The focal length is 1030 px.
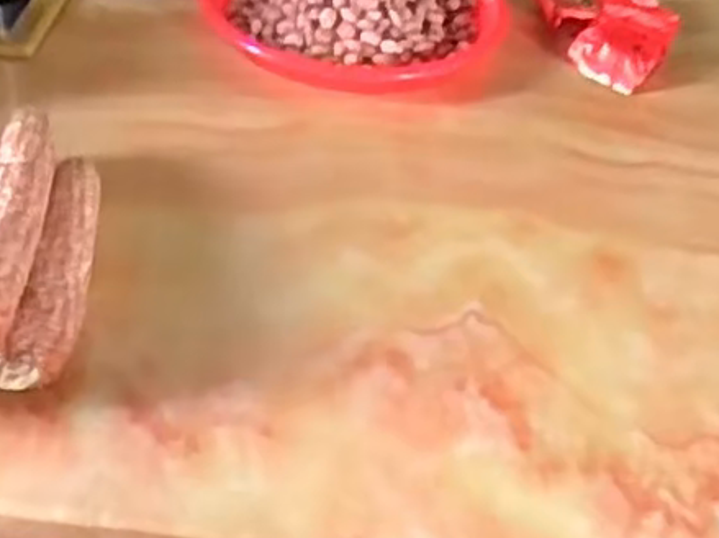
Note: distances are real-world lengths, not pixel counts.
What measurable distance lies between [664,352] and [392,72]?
248 millimetres

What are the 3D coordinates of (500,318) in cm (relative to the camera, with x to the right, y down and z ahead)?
(6.8, 2.4, 49.8)

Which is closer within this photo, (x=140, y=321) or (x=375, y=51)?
(x=140, y=321)

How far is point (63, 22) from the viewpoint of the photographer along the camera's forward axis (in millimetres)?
653

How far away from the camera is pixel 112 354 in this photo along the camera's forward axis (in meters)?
0.458

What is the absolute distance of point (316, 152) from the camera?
22.65 inches

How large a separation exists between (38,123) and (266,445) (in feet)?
0.664

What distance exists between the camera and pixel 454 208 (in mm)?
556

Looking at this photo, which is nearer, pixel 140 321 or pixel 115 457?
pixel 115 457

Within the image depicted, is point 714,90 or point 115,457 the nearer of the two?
point 115,457

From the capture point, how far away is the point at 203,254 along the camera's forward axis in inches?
20.14

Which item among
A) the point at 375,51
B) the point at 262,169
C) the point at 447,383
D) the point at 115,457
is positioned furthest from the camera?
the point at 375,51

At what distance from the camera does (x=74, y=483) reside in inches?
16.26

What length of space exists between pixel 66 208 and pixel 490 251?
0.698 ft

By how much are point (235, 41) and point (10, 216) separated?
0.248 m

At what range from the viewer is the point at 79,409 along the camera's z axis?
1.426 ft

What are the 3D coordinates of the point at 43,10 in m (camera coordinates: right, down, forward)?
(-0.204, -0.167, 0.657)

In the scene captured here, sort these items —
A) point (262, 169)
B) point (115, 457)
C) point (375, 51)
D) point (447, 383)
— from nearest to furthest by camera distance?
point (115, 457), point (447, 383), point (262, 169), point (375, 51)

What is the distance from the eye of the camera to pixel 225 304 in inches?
19.21

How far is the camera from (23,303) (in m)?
0.429

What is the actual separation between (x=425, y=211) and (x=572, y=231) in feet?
0.261

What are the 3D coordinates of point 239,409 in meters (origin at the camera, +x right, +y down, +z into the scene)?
(-0.052, 0.061, 0.442)
